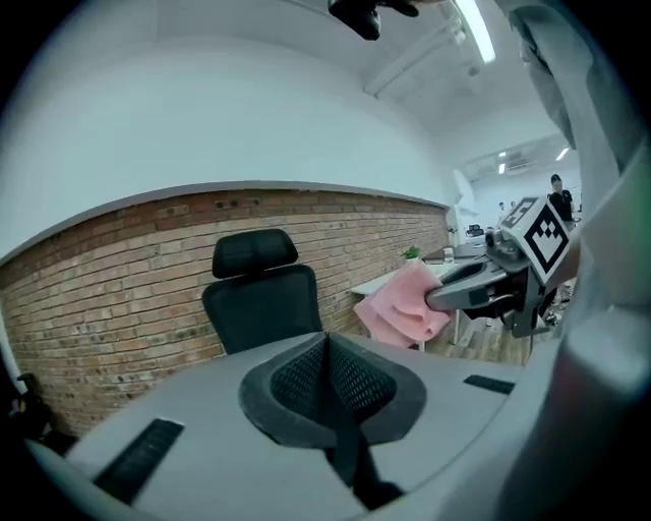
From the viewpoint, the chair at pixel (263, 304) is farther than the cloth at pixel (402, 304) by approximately 46.6 centimeters.
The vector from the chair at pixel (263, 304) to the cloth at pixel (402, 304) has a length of 62.0 centimeters.
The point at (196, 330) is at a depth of 57.3 centimeters.
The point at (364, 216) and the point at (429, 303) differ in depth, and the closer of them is the point at (429, 303).
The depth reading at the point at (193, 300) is 58.4 centimeters.
